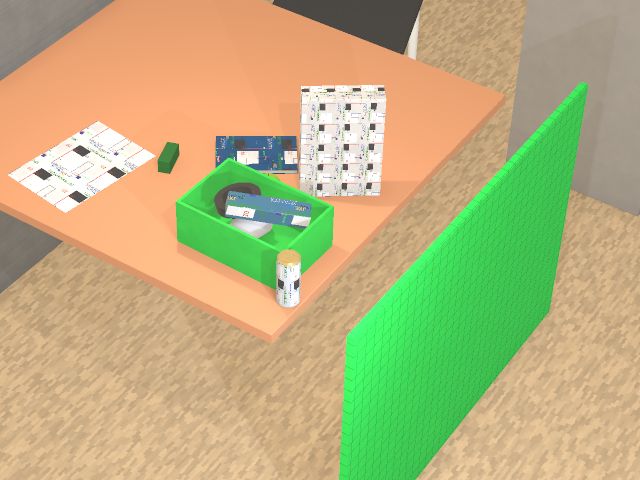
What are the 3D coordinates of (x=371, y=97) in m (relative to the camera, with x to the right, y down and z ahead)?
(0.118, -0.327, 3.569)

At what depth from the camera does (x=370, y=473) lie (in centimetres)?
364.6

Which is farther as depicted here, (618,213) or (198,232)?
(618,213)

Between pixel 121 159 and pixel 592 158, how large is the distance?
1606mm

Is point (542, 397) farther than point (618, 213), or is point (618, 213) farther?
point (618, 213)

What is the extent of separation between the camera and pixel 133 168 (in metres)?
3.810

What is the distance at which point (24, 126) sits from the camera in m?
3.924

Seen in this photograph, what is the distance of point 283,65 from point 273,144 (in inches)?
14.10

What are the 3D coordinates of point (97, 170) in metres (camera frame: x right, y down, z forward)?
(-0.543, -0.170, 3.800)

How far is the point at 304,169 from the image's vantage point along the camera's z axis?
3690mm

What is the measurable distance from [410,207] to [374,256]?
0.841 ft

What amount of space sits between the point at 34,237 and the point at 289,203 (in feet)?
4.021

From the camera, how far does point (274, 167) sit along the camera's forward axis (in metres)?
3.810

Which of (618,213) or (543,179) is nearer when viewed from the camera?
(543,179)

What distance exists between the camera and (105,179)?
377.5cm

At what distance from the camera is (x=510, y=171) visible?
3.664 m

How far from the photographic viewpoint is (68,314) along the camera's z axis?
439.1 centimetres
